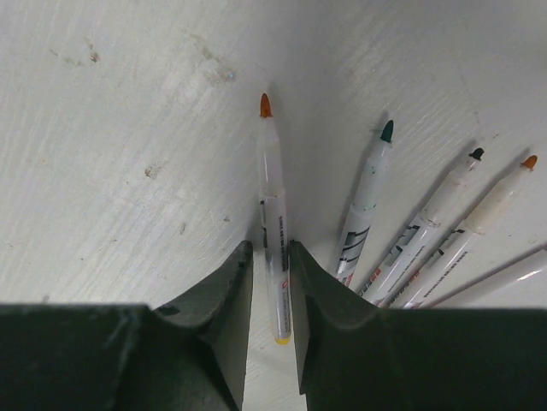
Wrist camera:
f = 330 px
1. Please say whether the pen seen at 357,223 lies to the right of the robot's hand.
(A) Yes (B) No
(A)
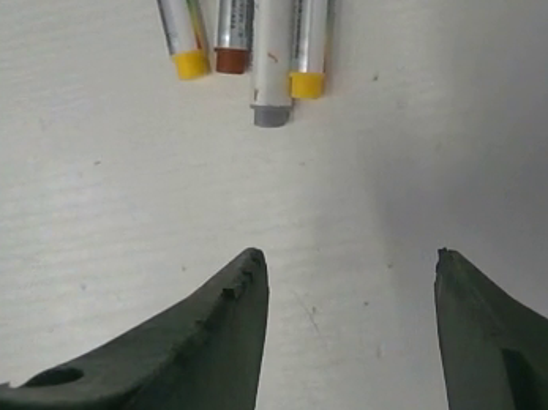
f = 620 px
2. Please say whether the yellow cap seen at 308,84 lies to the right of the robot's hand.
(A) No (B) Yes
(A)
